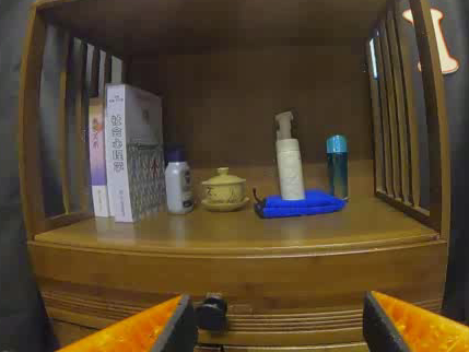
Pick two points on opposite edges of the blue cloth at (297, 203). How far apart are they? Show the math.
Actual span ~ 13.9 cm
Opposite edges: (256, 208), (341, 199)
Span in the image = sqrt((341 - 256)**2 + (208 - 199)**2) = 85 px
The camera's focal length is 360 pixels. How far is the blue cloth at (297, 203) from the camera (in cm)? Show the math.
Distance from the camera = focal length * actual span / span in the image = 360 * 13.9 / 85 = 58.9 cm
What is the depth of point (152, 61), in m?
0.736
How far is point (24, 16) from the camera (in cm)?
96.3
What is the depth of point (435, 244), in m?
0.339
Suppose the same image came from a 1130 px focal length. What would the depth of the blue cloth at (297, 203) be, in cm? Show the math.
Distance from the camera = focal length * actual span / span in the image = 1130 * 13.9 / 85 = 184.8 cm
